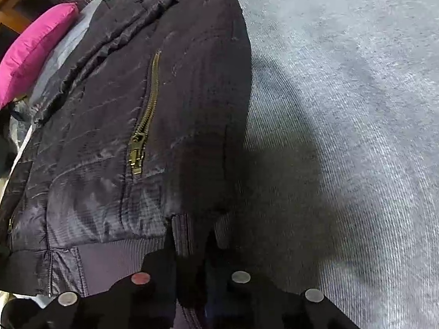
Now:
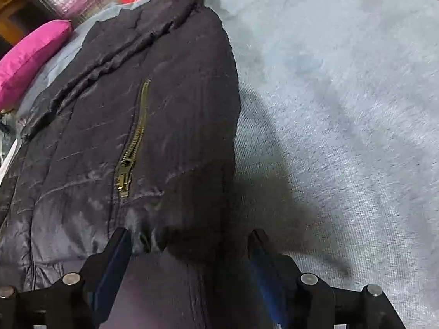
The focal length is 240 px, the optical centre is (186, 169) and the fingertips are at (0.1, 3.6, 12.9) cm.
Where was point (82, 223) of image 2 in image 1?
[94, 204]
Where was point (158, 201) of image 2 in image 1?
[172, 177]
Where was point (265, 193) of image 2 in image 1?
[291, 173]
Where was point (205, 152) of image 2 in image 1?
[218, 121]
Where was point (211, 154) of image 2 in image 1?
[223, 123]
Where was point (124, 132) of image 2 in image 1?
[136, 106]
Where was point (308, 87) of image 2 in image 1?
[334, 54]
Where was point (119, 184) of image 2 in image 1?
[131, 160]
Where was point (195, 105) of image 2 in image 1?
[207, 73]
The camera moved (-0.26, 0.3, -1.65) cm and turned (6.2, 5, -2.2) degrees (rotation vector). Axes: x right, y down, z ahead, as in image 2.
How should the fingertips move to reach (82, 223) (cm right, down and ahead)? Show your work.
Same point in image 1: (94, 204)
Lens distortion: too large to triangulate
Depth ≈ 17.5 cm
Right of the camera ≈ -8.3 cm
Down from the camera ≈ 4.3 cm
From the fingertips = (right, down, depth) - fingertips = (-8.3, 4.3, 17.5) - (0.1, 3.6, 12.9) = (-8.4, 0.7, 4.6) cm
Is that point where the fingertips would close? no
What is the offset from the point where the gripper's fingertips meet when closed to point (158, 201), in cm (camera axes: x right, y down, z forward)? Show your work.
Same point in image 1: (172, 177)
Lens distortion: small
With the camera's turn undone = (172, 177) rotated by (-6.2, -5, 2.2) degrees = (150, 202)
Disparity in x = 150 - 158 = -8 px, too small to triangulate
Depth ≈ 13.8 cm
Right of the camera = (x - centre x) · depth / focal length = (158 - 186) · 13.8 / 240 = -1.6 cm
Down from the camera = (y - centre y) · depth / focal length = (201 - 169) · 13.8 / 240 = 1.8 cm
From the fingertips = (right, down, depth) - fingertips = (-1.6, 1.8, 13.8) - (0.1, 3.6, 12.9) = (-1.7, -1.8, 0.9) cm
Is that point where the fingertips would close? maybe
